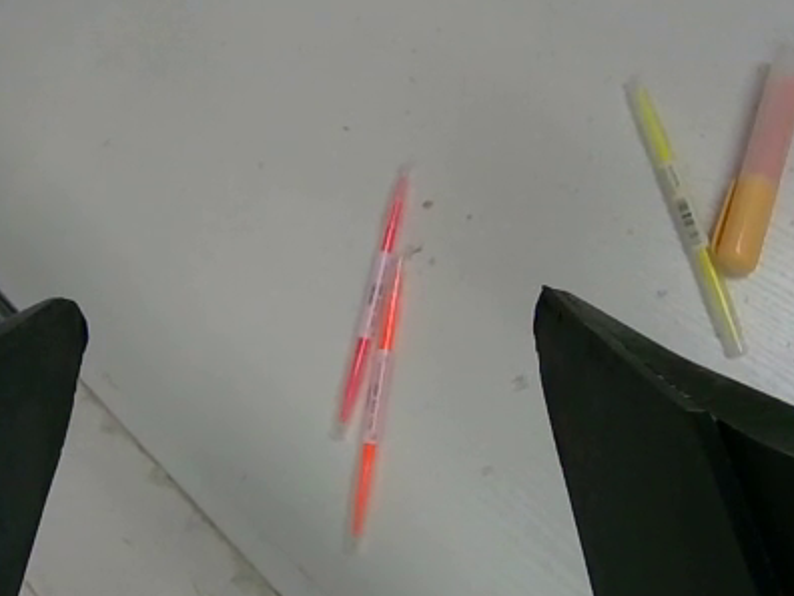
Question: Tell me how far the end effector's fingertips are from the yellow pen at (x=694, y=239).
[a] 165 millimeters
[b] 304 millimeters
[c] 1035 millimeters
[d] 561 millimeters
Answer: [b] 304 millimeters

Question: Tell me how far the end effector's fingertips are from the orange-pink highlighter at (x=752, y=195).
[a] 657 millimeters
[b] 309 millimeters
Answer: [b] 309 millimeters

